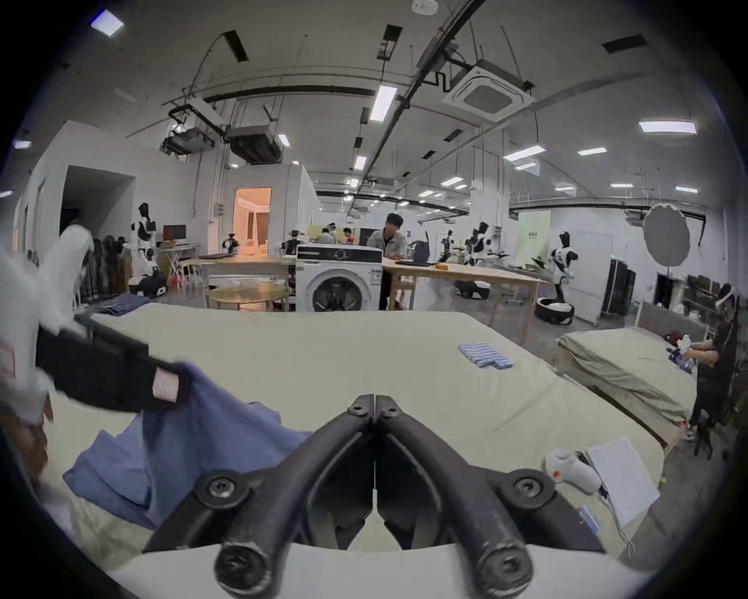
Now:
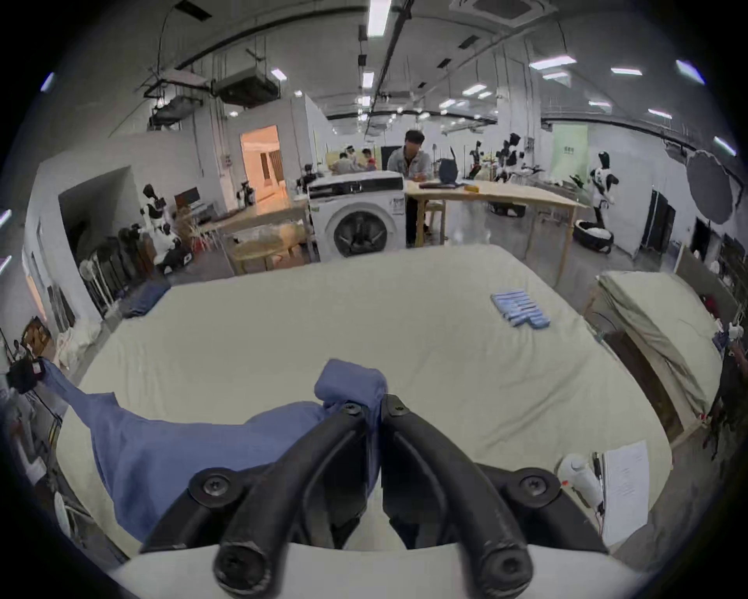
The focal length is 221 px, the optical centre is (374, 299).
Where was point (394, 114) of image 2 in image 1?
[377, 199]
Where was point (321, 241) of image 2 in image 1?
[300, 300]
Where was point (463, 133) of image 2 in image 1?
[436, 222]
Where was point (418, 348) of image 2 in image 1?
[394, 379]
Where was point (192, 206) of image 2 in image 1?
[177, 242]
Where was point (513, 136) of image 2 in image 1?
[482, 224]
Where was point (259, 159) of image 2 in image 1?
[247, 218]
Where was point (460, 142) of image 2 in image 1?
[433, 231]
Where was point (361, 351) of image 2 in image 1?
[341, 379]
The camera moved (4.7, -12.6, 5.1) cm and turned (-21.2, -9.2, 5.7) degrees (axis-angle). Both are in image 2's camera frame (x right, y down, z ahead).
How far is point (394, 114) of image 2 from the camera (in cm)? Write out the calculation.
Same point in image 1: (377, 199)
Lens distortion: too large to triangulate
Estimated depth ≈ 574.9 cm
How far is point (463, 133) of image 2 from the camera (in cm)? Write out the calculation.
Same point in image 1: (436, 222)
Lens distortion: too large to triangulate
Estimated depth ≈ 576.5 cm
